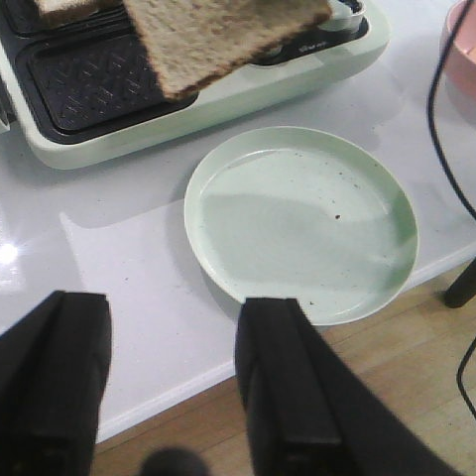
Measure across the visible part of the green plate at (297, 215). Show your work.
Physical size ≈ 18.5 cm
Edge pixels: (188, 188), (416, 257)
Apparent size = √((416 - 188)² + (257 - 188)²) = 238 px
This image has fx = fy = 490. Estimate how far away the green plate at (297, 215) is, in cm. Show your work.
Distance from the camera = focal length × physical size / apparent size = 490 × 18.5 / 238 = 38.1 cm
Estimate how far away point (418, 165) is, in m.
0.446
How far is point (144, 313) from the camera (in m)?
0.366
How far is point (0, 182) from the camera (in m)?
0.426
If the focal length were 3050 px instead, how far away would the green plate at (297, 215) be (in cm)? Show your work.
Distance from the camera = focal length × physical size / apparent size = 3050 × 18.5 / 238 = 237.1 cm
